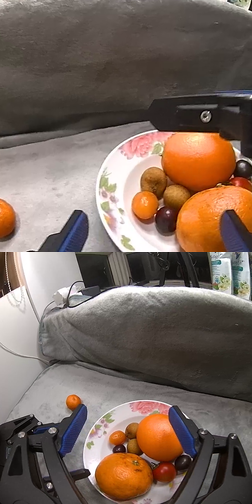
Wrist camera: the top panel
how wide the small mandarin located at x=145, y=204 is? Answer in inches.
0.9 inches.
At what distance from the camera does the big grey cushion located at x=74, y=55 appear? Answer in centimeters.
20.3 centimeters.
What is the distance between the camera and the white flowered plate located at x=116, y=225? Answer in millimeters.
162 millimeters.
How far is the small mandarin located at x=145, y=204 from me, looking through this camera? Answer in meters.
0.185 meters.
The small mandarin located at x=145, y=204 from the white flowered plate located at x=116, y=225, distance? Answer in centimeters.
3.4 centimeters.
